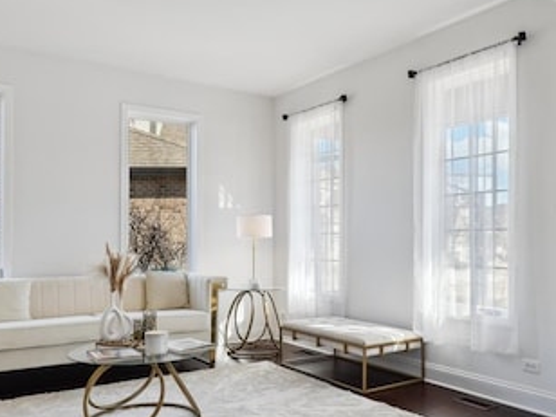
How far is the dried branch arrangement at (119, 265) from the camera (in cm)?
385.1
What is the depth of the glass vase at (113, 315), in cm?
360.4
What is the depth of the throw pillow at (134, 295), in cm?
544.9
